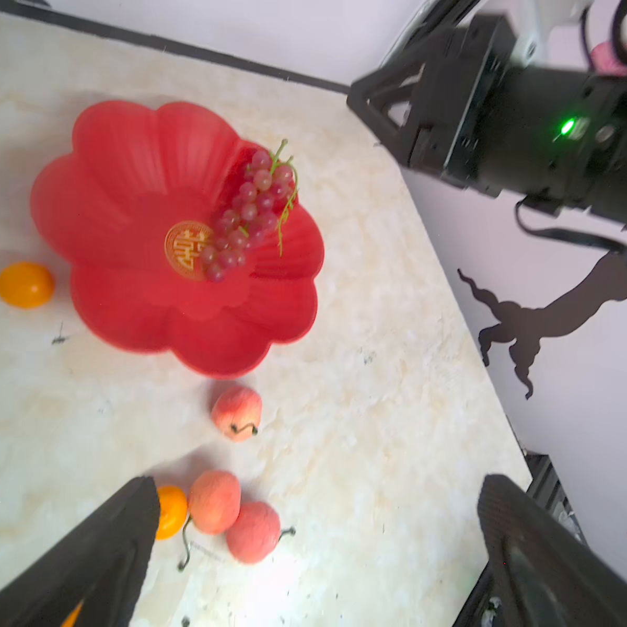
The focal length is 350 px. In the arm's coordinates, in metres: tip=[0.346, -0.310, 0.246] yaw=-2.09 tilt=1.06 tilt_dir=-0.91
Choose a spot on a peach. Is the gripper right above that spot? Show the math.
Peach: at (239, 403)
Where the gripper would land: (135, 494)
Error right in the image ≈ 0.061 m
Error up in the image ≈ 0.063 m
Image right, in the arm's axes = (cos(yaw), sin(yaw)) = (cos(-2.09), sin(-2.09)) = (-0.496, -0.868)
Image up, in the arm's axes = (-sin(yaw), cos(yaw)) = (0.868, -0.496)
Move = error right × image right + error up × image up = 0.061 × (-0.496, -0.868) + 0.063 × (0.868, -0.496) = (0.024, -0.084) m
Goal = tip + move = (0.346, -0.310) + (0.024, -0.084) = (0.370, -0.394) m
Distance to move = √(0.024² + (-0.084)²) = 0.087 m
Lined up (within 0.02 m)? 0.087 ≥ 0.02, so no
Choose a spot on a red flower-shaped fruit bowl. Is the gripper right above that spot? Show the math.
Red flower-shaped fruit bowl: at (127, 199)
Where the gripper would land: (135, 494)
Error right in the image ≈ -0.058 m
Error up in the image ≈ 0.227 m
Image right, in the arm's axes = (cos(yaw), sin(yaw)) = (cos(-2.09), sin(-2.09)) = (-0.496, -0.868)
Image up, in the arm's axes = (-sin(yaw), cos(yaw)) = (0.868, -0.496)
Move = error right × image right + error up × image up = -0.058 × (-0.496, -0.868) + 0.227 × (0.868, -0.496) = (0.226, -0.062) m
Goal = tip + move = (0.346, -0.310) + (0.226, -0.062) = (0.572, -0.372) m
Distance to move = √(0.226² + (-0.062)²) = 0.234 m
Lined up (within 0.02 m)? 0.234 ≥ 0.02, so no
